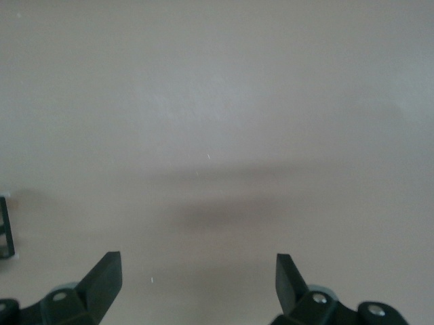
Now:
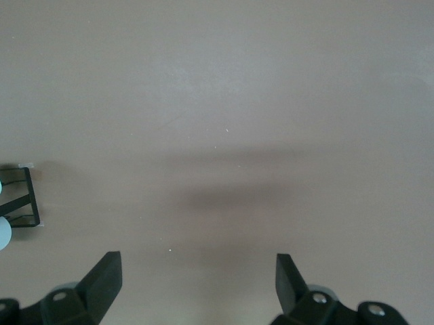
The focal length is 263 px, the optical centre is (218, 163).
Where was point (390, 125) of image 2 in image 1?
[369, 149]
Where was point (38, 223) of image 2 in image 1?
[13, 253]
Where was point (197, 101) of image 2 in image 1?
[178, 127]
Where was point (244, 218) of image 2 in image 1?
[228, 245]
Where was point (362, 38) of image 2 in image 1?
[337, 67]
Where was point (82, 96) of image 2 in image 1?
[62, 124]
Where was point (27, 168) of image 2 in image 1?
[3, 198]
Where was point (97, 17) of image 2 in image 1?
[80, 48]
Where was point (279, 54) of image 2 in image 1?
[258, 82]
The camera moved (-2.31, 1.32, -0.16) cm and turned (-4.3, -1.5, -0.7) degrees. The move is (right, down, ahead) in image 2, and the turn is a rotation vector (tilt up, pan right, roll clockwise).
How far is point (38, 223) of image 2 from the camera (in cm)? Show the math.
Match in image 1: (13, 253)
Lens distortion: small
With the camera's turn undone = (13, 253) rotated by (4.3, 1.5, 0.7) degrees = (27, 228)
Shift in x = 27 - 38 = -11 px
Pixels from centre = 27 - 218 = -191 px
Depth = (focal length * move right - pixels from centre * move ahead) / shift = (263 * (-2.31) - (-191) * (-0.16)) / (-11) = (-607.53 - 30.56) / (-11) = -638.09 / (-11) = 58.0 cm
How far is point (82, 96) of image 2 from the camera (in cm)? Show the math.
Match in image 1: (62, 124)
Lens distortion: small
With the camera's turn undone = (62, 124) rotated by (4.3, 1.5, 0.7) degrees = (70, 102)
Shift in x = 70 - 82 = -12 px
Pixels from centre = 70 - 218 = -148 px
Depth = (focal length * move right - pixels from centre * move ahead) / shift = (263 * (-2.31) - (-148) * (-0.16)) / (-12) = (-607.53 - 23.68) / (-12) = -631.21 / (-12) = 52.6 cm
